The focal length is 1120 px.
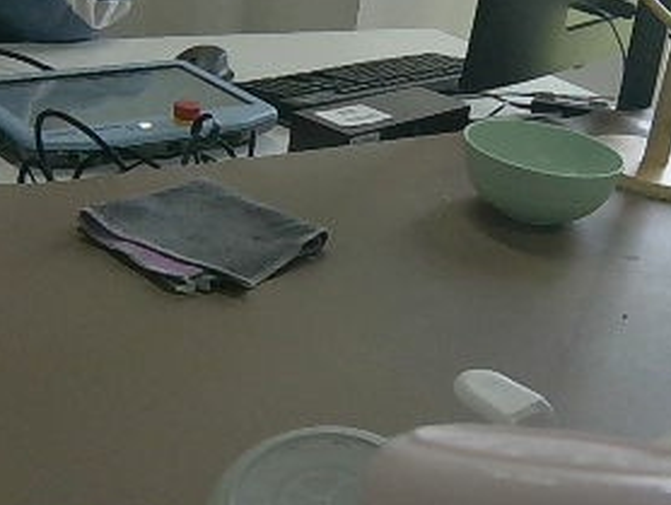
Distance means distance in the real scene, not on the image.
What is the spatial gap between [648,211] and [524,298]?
0.250m

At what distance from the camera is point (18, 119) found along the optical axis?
117.5cm

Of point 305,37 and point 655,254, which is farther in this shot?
point 305,37

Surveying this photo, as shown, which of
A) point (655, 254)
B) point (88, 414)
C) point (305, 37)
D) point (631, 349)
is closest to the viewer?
point (88, 414)

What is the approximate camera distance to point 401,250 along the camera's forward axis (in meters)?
0.812

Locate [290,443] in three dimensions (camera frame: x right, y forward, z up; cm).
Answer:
(-1.1, 28.8, -4.8)

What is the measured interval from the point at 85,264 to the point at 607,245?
0.399 metres

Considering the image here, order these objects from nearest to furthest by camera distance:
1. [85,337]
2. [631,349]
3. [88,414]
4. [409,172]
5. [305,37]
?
1. [88,414]
2. [85,337]
3. [631,349]
4. [409,172]
5. [305,37]

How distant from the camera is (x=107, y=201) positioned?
0.823 metres

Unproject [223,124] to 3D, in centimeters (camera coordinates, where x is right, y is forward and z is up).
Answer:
(-12.2, 125.0, 14.1)

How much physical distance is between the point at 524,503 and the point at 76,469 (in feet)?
1.493

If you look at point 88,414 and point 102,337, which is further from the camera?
point 102,337

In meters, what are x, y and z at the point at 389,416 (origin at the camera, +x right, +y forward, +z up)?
(0.029, 0.605, -0.088)

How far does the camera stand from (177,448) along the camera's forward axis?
557 mm

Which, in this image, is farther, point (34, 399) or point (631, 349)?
point (631, 349)

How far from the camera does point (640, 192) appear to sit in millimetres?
1003

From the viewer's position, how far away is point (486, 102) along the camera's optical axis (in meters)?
1.368

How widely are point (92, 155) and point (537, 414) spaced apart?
889 millimetres

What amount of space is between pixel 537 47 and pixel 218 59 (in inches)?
19.04

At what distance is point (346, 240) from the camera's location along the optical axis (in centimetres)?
81.7

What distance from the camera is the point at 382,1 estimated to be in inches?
106.99

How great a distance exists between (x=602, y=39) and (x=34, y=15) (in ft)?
2.390

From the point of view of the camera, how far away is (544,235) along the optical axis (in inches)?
34.41
